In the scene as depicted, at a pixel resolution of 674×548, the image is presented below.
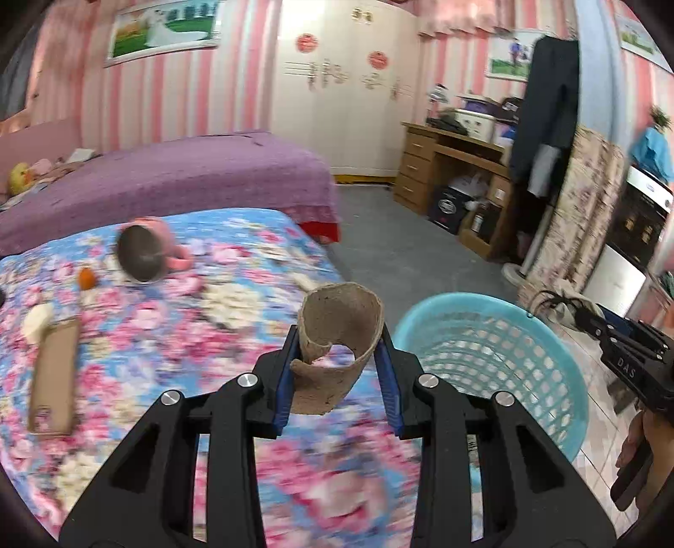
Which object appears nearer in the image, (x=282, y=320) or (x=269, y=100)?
(x=282, y=320)

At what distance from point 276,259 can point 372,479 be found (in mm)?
271

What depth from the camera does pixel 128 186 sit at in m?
0.72

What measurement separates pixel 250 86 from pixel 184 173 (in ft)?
6.93

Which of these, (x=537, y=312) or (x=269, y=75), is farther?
(x=269, y=75)

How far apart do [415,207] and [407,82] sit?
151.3 cm

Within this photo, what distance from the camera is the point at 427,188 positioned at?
193.8 cm

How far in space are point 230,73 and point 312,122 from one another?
1.13m

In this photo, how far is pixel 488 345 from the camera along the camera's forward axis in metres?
0.32

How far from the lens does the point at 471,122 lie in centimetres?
165.8

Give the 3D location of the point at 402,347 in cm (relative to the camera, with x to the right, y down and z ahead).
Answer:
(5.9, 7.1, 22.3)

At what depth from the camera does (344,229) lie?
1637 mm

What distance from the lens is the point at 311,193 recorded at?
1.03 metres

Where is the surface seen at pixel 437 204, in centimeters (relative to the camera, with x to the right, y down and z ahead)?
(79.6, -50.6, 191.4)

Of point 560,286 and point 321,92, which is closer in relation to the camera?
point 560,286

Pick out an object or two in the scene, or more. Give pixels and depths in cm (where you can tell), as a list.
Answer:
- tipped pink mug [148, 256]: 27.8 cm
- floral bedspread [211, 337]: 21.3 cm
- perforated basket [498, 349]: 31.0 cm
- phone [55, 379]
- torn brown pulp cup [338, 337]: 12.2 cm

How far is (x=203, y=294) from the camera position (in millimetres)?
254

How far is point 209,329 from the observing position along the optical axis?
0.22 metres
